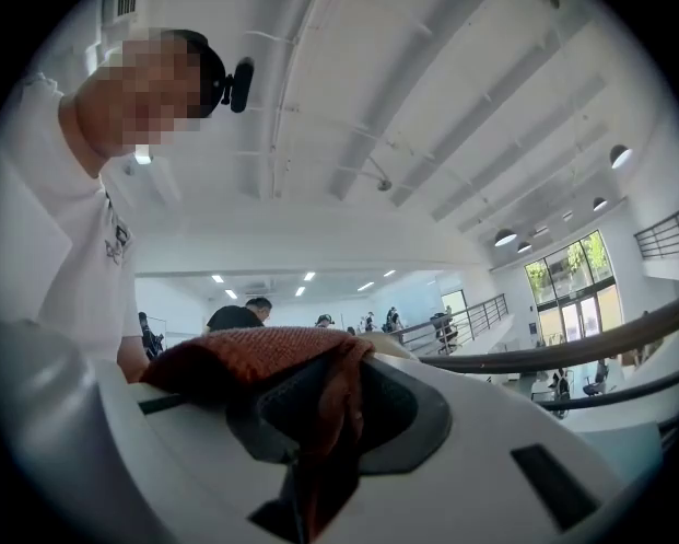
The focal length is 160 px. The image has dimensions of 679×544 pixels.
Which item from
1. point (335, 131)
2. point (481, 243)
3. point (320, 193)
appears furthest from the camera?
point (481, 243)

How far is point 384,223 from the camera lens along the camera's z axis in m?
3.526

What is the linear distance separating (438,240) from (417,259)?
135.2 cm

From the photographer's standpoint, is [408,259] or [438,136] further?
[408,259]

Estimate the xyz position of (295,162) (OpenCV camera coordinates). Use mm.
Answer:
(-688, -1714, 2279)

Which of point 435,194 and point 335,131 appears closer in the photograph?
point 335,131

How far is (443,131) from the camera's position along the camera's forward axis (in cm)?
208.3

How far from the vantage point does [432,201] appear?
384.5 centimetres

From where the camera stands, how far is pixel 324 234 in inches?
111.14

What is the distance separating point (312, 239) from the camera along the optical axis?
2.700 metres

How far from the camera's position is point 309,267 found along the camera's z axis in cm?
253.3

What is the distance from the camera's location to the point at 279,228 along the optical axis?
2527 mm

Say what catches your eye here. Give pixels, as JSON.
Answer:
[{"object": "cloth", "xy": [265, 358]}]

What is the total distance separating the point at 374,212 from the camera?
351.9 centimetres

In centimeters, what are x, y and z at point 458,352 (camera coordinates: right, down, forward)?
(283.8, 193.6, 321.2)

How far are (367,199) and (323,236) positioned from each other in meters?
1.542

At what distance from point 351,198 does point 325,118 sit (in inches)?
67.82

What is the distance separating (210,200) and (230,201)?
1.126ft
